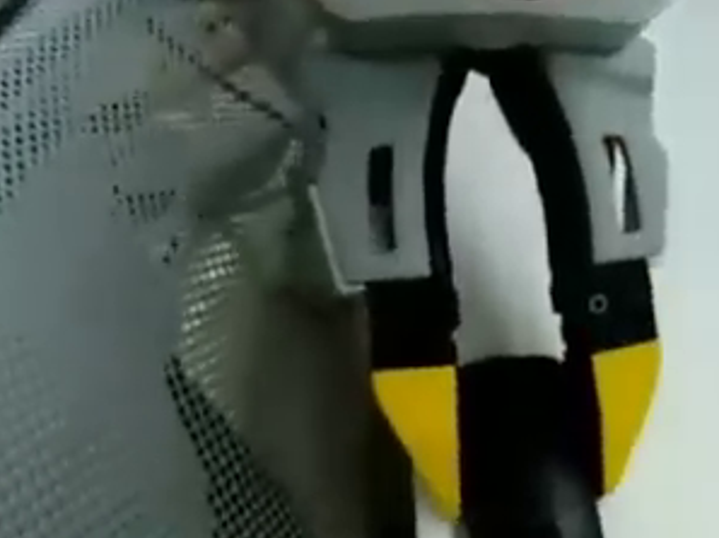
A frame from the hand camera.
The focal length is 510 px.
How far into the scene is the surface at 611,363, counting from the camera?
Roughly 11.6 cm.
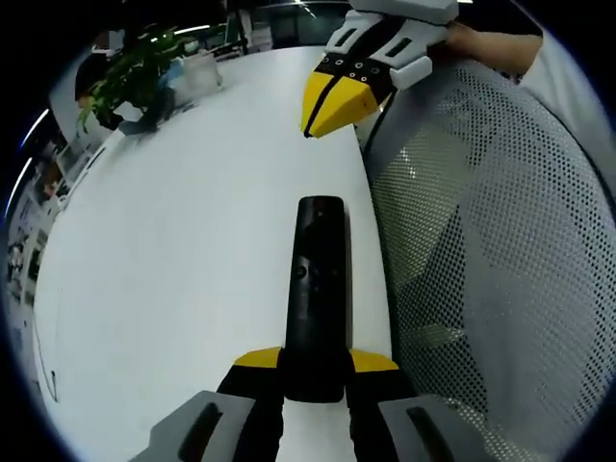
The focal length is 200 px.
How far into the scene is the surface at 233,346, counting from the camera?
Roughly 12.6 cm.
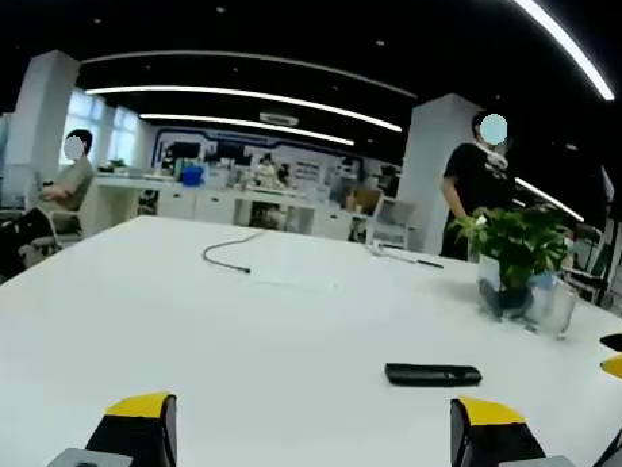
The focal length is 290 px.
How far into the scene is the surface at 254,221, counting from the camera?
Roughly 428.7 cm.
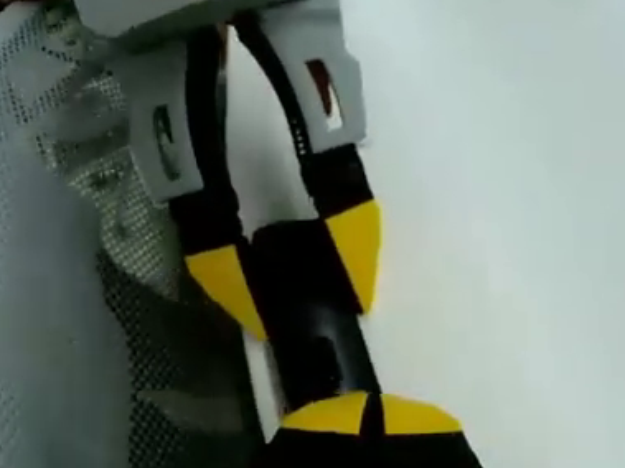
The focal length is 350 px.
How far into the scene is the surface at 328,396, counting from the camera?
Roughly 12.2 cm.
